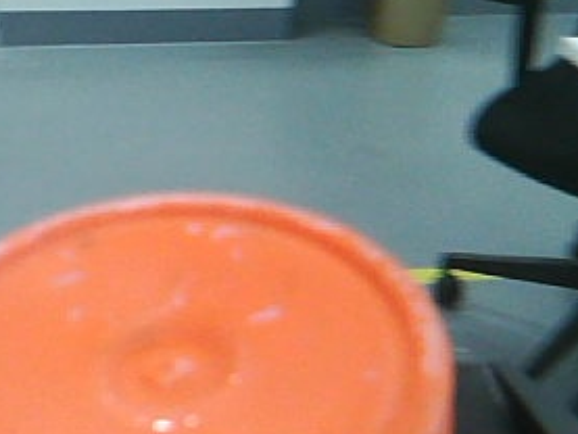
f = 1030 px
**Question:** I need to know which of the spot at pixel (149,343) and the spot at pixel (3,78) is farther from the camera. Use a full sentence.
**Answer:** Comparing the spot at pixel (3,78) and the spot at pixel (149,343), the more distant object is the spot at pixel (3,78).

**Question:** What's the as-the-crow-flies distance from the spot at pixel (126,59) to the orange capacitor located at (172,357)? Use a full sentence.
**Answer:** The vector from the spot at pixel (126,59) to the orange capacitor located at (172,357) has a length of 3.11 metres.

**Question:** Out of the orange capacitor located at (172,357) and the spot at pixel (30,67), which is closer in? Use a full sentence.
**Answer:** Comparing the orange capacitor located at (172,357) with the spot at pixel (30,67), the nearer to the camera is the orange capacitor located at (172,357).

**Question:** What distance separates the spot at pixel (126,59) from the camera? Use a full sentence.
**Answer:** The distance from the camera to the spot at pixel (126,59) is 3.12 metres.

**Question:** What's the spatial distance between the spot at pixel (3,78) and the spot at pixel (105,311)? Use a full sentence.
**Answer:** The distance from the spot at pixel (3,78) to the spot at pixel (105,311) is 2.95 metres.

